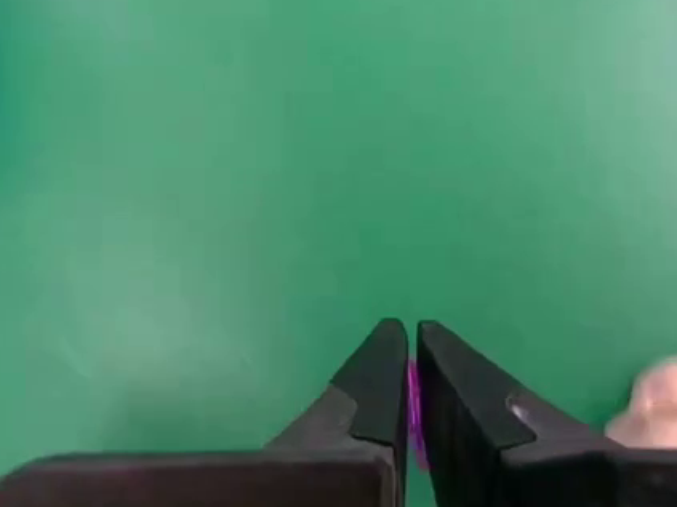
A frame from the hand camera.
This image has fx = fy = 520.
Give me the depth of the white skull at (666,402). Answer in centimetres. 12.0 cm
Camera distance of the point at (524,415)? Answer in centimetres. 6.5 cm
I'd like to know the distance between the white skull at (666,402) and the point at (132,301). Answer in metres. 0.131 m
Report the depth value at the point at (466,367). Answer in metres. 0.080 m
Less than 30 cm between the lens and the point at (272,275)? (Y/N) Y
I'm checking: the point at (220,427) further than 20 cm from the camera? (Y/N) N
